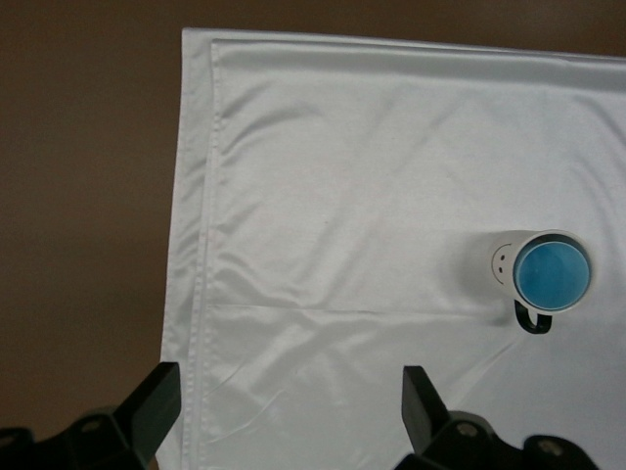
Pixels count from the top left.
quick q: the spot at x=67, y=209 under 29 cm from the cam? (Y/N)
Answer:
N.
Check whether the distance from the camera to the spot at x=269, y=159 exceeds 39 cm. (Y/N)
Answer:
Y.
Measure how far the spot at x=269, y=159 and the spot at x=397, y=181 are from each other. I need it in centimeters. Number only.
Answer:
17.4
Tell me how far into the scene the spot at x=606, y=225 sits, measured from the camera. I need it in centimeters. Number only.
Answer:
48.8
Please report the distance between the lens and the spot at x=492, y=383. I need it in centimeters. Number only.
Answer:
51.2
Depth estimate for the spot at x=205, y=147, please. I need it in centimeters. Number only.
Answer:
51.9
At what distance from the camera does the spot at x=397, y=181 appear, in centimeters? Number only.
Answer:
50.3
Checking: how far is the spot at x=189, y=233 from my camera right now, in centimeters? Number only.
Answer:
52.7
